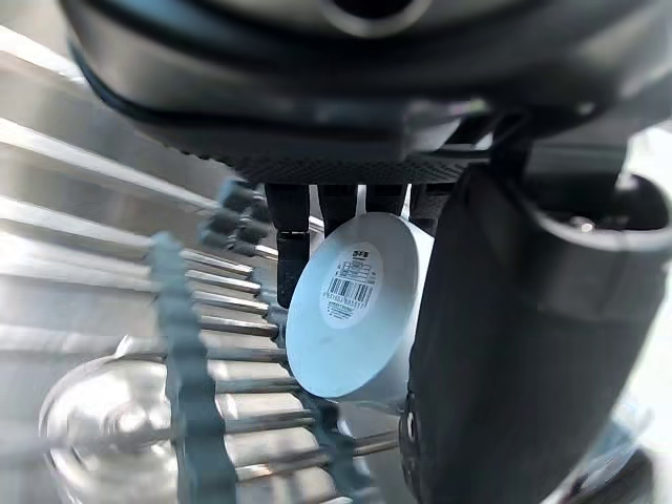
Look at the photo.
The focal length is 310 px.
Along the viewing direction, how far away is the surface at [410, 307]? In cm, please. Digits only.
Answer:
8.5
Along the viewing direction, how far away is the surface at [373, 378]? In cm, please. Digits only.
Answer:
8.4
Along the viewing direction, how far away is the surface at [317, 23]? In cm, please. Digits only.
Answer:
3.9
